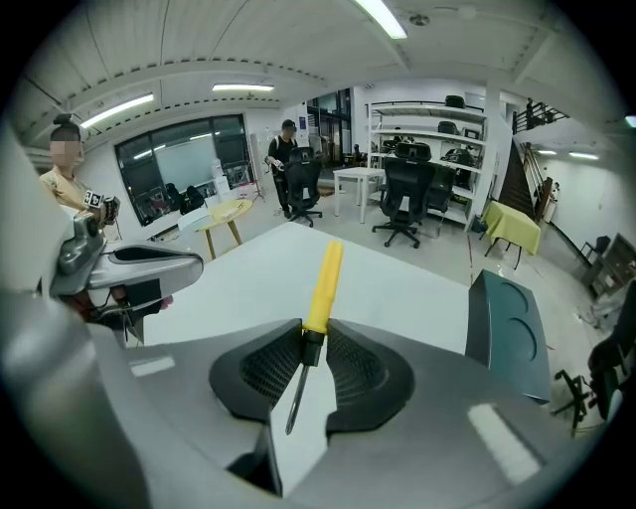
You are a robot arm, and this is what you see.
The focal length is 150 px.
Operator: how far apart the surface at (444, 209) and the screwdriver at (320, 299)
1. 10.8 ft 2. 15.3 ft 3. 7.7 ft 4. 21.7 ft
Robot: 3
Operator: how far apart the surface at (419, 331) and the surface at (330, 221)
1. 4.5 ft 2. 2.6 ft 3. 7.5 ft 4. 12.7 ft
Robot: 3
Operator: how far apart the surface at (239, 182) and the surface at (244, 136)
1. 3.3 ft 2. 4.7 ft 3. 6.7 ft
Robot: 2
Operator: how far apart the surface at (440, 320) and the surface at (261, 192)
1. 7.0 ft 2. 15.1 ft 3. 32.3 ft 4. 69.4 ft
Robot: 2
